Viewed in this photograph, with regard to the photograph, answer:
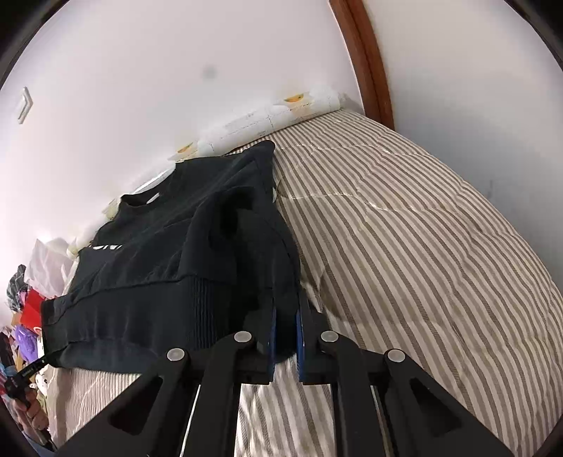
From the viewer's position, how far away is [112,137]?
336mm

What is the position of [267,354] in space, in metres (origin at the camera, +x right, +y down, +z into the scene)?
(-0.006, 0.044, 0.072)

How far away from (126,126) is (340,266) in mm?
500

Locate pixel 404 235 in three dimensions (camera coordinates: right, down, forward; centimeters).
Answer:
(10.7, 0.0, 17.1)

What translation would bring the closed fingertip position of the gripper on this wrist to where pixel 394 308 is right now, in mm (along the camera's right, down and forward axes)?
(79, 16, 8)

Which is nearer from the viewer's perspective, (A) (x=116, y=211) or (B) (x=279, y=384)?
(B) (x=279, y=384)

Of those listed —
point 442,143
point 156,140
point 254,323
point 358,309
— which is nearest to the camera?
point 254,323

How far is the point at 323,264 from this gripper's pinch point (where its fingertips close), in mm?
62

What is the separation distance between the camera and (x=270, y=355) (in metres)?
0.072

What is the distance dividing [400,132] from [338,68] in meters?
0.206

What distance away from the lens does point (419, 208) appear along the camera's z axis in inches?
7.20

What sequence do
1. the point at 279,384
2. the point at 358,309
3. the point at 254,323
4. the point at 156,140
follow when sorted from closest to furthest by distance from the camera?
1. the point at 254,323
2. the point at 279,384
3. the point at 358,309
4. the point at 156,140

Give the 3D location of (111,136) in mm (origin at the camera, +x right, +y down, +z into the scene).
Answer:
(-392, -225, 332)

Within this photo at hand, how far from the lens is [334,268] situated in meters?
0.176

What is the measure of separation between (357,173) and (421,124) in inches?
10.07

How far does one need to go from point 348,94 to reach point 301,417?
1.834 ft

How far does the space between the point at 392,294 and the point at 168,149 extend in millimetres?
484

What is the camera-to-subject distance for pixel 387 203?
0.658 ft

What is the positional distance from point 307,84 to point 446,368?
0.507 m

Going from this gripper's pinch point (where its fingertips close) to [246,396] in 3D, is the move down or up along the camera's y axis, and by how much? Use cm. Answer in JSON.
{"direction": "down", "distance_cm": 8.1}

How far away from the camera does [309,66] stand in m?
0.354

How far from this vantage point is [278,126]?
15.11 inches

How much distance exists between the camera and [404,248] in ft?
0.539

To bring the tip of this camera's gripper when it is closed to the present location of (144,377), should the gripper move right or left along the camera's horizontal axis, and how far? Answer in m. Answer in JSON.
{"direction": "left", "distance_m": 0.049}

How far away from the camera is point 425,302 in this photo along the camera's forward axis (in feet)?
0.425

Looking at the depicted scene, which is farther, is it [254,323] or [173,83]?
[173,83]

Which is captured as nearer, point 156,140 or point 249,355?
point 249,355
